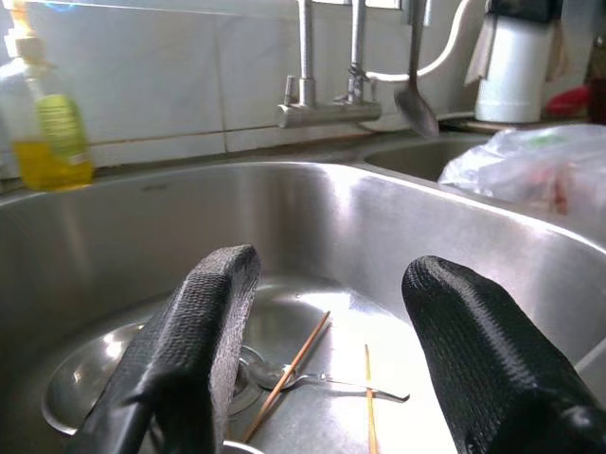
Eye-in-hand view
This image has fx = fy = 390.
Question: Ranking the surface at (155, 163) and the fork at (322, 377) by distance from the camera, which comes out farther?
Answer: The surface at (155, 163).

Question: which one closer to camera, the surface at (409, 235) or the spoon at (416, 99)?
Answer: The surface at (409, 235).

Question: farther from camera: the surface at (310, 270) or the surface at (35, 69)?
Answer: The surface at (310, 270).

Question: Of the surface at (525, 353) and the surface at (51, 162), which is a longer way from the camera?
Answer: The surface at (51, 162).

